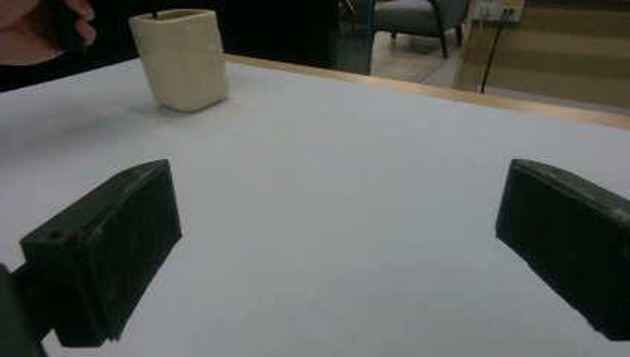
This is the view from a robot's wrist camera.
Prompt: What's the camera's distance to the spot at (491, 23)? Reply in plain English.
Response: The camera sees the spot at (491, 23) at a depth of 4.4 ft.

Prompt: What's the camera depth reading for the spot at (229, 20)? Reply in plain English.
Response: In this image, the depth of the spot at (229, 20) is roughly 4.2 ft.

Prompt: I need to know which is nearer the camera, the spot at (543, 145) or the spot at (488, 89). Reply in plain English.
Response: For the spot at (543, 145) versus the spot at (488, 89), closer to the camera is the spot at (543, 145).

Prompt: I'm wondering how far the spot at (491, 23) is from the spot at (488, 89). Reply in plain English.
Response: The distance of the spot at (488, 89) from the spot at (491, 23) is about 0.9 ft.

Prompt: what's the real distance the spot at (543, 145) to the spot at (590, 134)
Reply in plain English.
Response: From the spot at (543, 145) to the spot at (590, 134) it is 0.2 ft.

